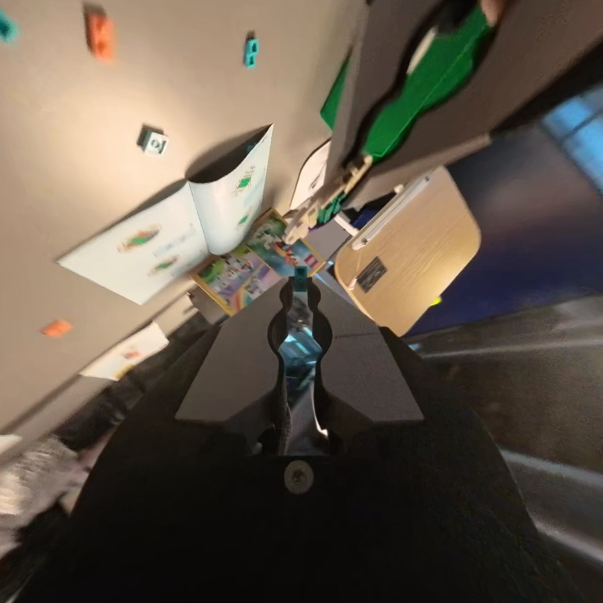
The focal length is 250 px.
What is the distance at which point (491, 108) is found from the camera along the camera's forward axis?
0.285 feet

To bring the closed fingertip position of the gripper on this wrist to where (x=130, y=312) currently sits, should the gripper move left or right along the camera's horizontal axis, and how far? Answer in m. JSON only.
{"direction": "left", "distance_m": 0.246}

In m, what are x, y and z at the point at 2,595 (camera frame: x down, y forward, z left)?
(1.411, 1.212, 1.435)

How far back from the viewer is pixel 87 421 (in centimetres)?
361.3

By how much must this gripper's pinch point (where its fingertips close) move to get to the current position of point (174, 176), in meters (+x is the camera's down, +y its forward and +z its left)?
(-0.099, 0.073, 0.113)

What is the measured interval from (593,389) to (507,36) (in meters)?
3.12

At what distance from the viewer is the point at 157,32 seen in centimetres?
13.7

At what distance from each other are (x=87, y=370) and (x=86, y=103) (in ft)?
1.36

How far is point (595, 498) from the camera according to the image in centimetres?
134.2

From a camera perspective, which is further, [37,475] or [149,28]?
[37,475]

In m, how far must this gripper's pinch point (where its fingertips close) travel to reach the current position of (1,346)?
0.28

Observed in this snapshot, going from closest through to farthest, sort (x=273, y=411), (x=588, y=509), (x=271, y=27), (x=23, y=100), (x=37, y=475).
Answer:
(x=273, y=411)
(x=23, y=100)
(x=271, y=27)
(x=37, y=475)
(x=588, y=509)

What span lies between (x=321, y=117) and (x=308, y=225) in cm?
30.2

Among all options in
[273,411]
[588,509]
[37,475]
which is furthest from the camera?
[588,509]

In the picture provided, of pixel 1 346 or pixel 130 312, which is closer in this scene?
pixel 1 346

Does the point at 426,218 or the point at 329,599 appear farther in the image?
the point at 426,218

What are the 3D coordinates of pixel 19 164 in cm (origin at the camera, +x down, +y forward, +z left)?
(-7.3, 13.5, 15.1)

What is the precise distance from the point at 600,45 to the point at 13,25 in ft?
0.66

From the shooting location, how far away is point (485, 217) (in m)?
1.27

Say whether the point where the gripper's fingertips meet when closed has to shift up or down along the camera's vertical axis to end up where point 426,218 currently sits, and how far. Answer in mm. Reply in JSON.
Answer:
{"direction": "up", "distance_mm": 164}

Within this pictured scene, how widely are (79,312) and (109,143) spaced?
0.653 ft

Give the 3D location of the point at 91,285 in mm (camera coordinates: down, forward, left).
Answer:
(-16, 255, 211)

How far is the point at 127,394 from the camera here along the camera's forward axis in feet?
12.77

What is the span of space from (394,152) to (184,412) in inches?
4.82

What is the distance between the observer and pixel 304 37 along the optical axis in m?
0.22

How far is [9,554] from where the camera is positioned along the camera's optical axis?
1.29 meters

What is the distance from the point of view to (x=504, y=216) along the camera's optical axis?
1217 millimetres
